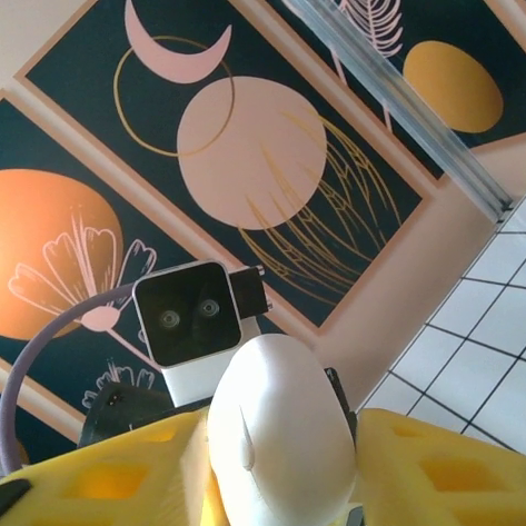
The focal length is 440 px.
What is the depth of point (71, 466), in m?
0.068
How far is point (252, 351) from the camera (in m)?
0.102
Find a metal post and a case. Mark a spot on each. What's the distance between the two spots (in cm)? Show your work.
Metal post: at (396, 100), depth ≈ 76.2 cm
Case: at (279, 433), depth ≈ 8.6 cm
Gap in the image plane ≈ 39.2 cm
Depth gap = 76.2 − 8.6 = 67.6 cm
Straight-line distance = √(gap in the image plane² + depth gap²) = √(39.2² + 67.6²) = 78.1 cm
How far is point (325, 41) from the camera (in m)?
0.739
